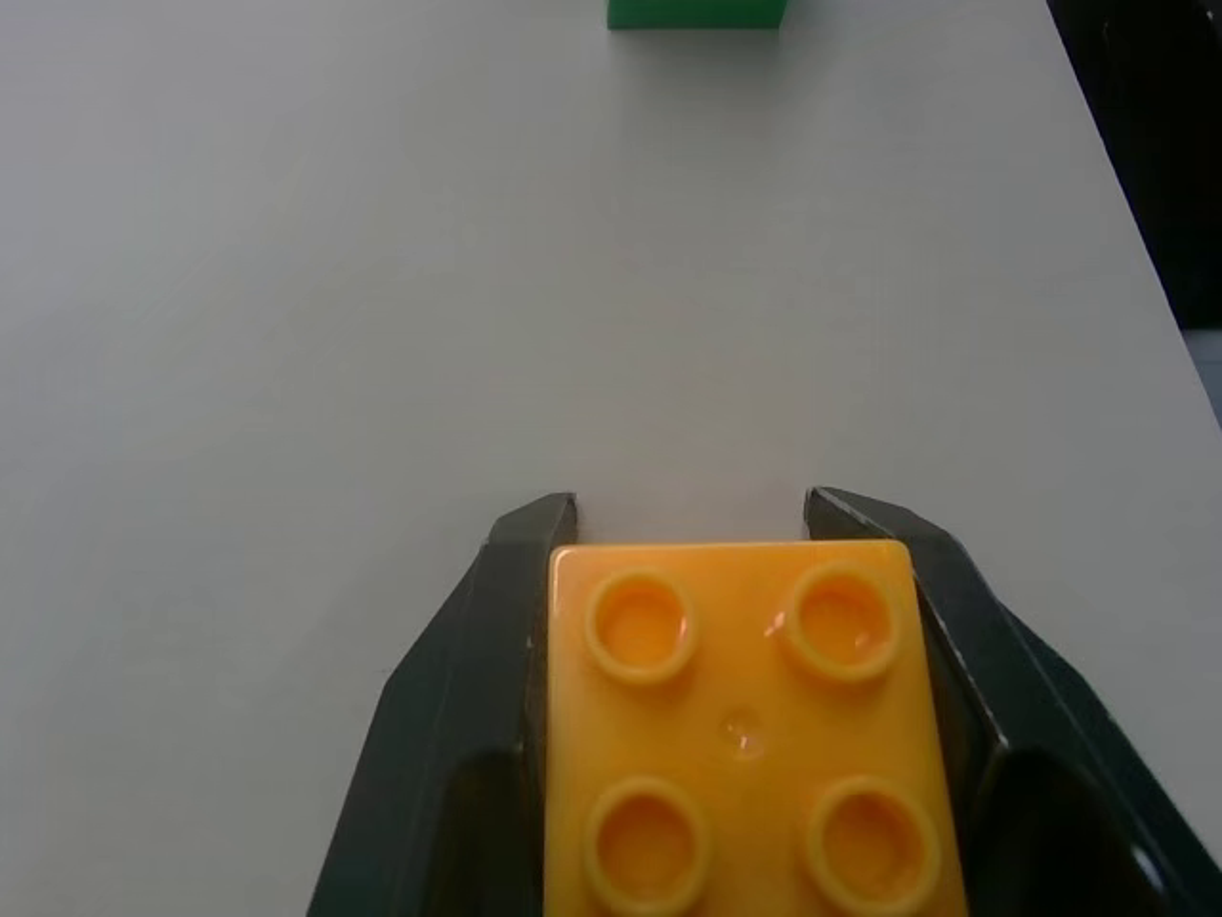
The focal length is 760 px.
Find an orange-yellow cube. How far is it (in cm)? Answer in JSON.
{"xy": [745, 755], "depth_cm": 6.4}
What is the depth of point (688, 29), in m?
0.137
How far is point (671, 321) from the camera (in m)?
0.115
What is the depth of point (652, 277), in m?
0.118
